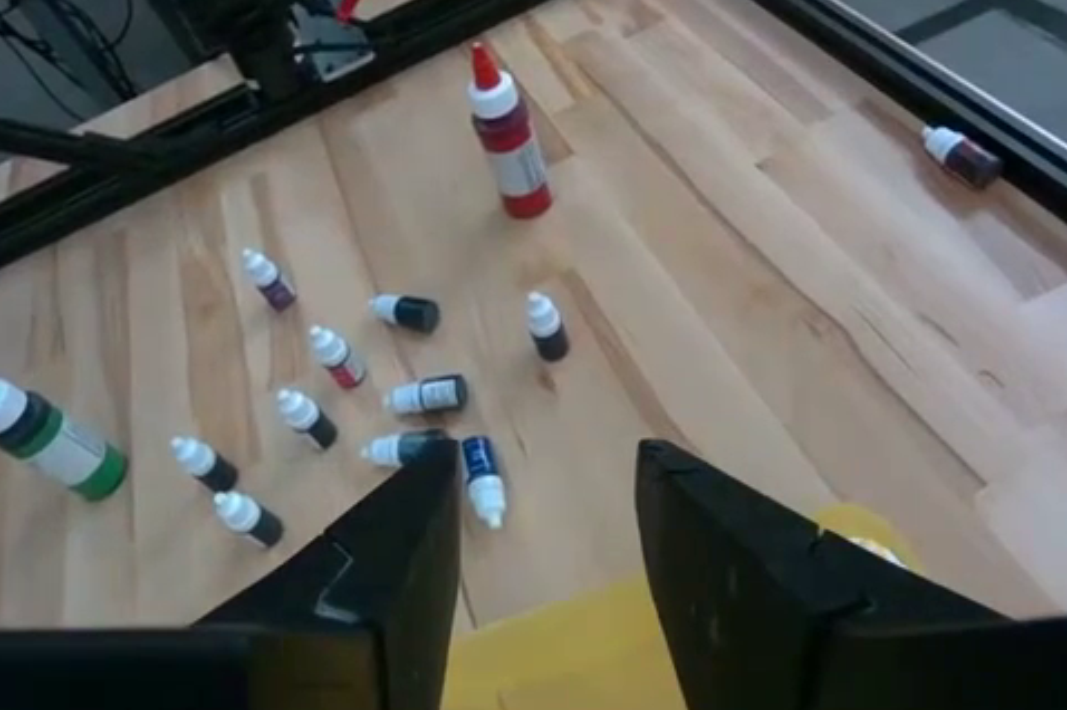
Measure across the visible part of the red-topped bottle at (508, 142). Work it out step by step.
Real size: about 11.5 cm
Opposite edges: (475, 43), (533, 216)
Size in the image = sqrt((533 - 475)^2 + (216 - 43)^2) = 182 px
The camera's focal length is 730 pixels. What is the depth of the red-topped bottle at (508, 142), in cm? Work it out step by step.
Depth = focal length * real size / size in the image = 730 * 11.5 / 182 = 46.1 cm
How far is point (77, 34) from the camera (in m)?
1.484
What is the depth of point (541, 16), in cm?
62.7
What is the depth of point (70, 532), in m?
0.443
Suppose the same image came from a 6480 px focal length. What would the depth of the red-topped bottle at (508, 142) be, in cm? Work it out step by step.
Depth = focal length * real size / size in the image = 6480 * 11.5 / 182 = 409.5 cm
